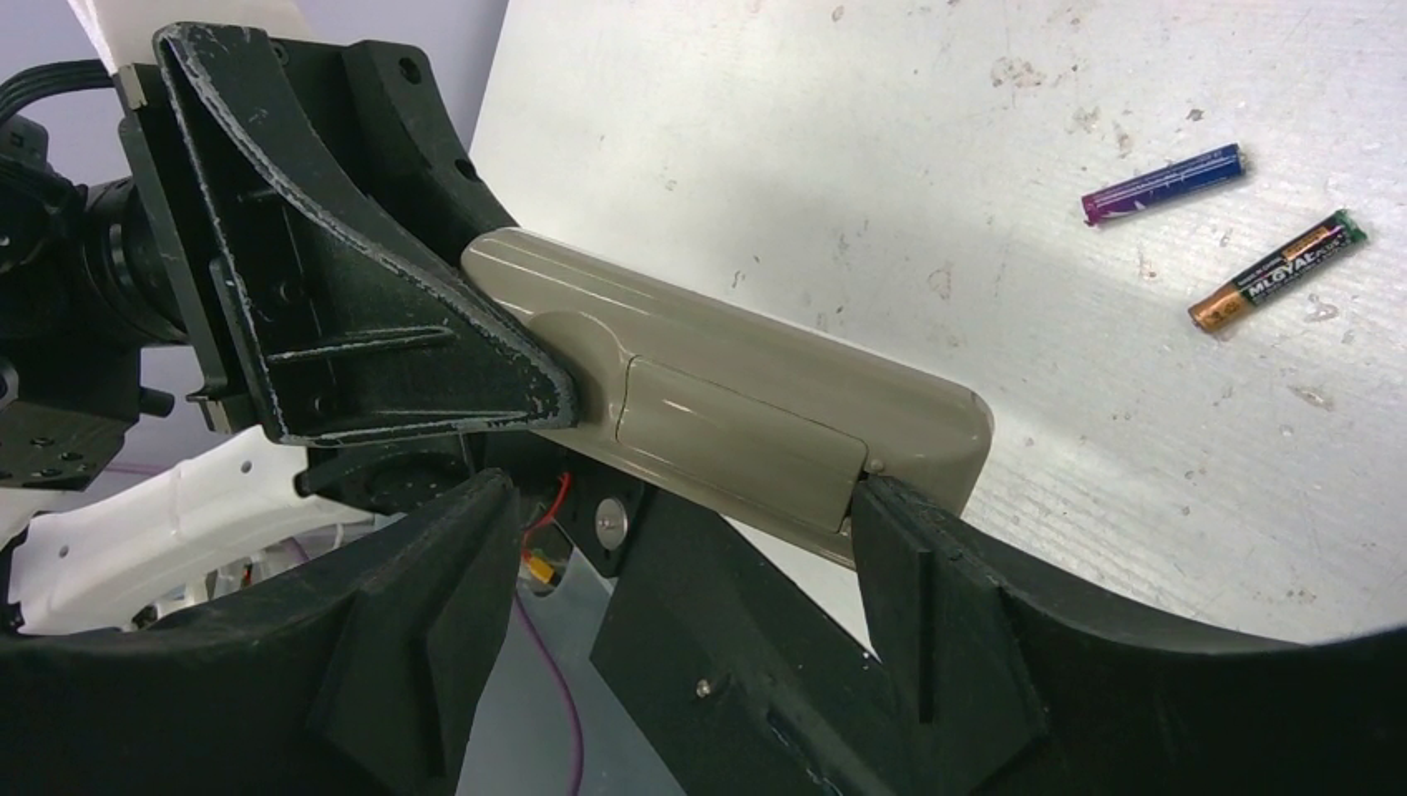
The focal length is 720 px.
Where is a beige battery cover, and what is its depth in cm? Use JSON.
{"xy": [740, 410], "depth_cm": 15.3}
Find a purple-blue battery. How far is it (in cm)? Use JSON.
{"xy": [1208, 169], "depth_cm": 21.1}
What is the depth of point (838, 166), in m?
0.325
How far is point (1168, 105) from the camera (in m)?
0.228
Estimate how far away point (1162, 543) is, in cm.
22.1
